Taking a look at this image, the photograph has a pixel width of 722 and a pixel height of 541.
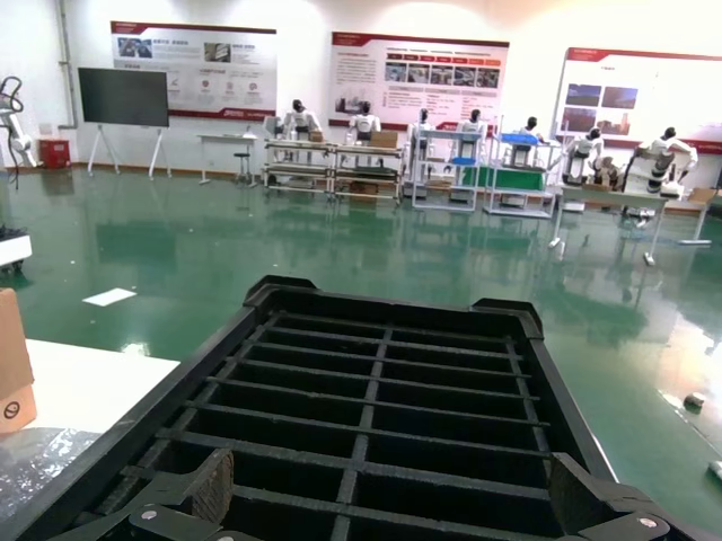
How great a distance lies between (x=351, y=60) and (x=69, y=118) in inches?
172.32

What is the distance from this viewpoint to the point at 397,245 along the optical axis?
4216 mm

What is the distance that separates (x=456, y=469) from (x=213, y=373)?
0.23 m

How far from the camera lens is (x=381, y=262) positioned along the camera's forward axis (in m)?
3.68

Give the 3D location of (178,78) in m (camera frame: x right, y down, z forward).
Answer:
(-2.756, -2.918, 6.550)

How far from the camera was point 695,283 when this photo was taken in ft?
12.41

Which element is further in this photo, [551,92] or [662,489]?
[551,92]

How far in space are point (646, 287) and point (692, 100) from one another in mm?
3474

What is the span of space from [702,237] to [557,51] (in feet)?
9.58

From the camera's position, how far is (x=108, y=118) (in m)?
6.27

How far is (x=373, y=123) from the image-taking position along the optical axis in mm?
6045

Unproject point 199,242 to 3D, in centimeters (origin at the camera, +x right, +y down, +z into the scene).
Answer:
(-145.2, -27.1, 390.2)

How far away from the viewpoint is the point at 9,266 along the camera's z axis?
2.97 meters

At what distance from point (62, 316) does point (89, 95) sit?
519.6 centimetres

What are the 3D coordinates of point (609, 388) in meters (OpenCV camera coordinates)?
(1.204, 0.562, 2.143)

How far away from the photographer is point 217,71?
255.50 inches

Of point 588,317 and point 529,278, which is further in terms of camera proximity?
point 529,278

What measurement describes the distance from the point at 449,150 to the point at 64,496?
233.38 inches

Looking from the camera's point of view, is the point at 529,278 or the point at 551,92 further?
the point at 551,92

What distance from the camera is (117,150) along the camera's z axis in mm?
6708

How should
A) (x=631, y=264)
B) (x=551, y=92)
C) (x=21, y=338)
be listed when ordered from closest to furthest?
(x=21, y=338), (x=631, y=264), (x=551, y=92)

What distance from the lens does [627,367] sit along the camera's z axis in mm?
2354

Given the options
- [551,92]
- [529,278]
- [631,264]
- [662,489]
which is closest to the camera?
[662,489]
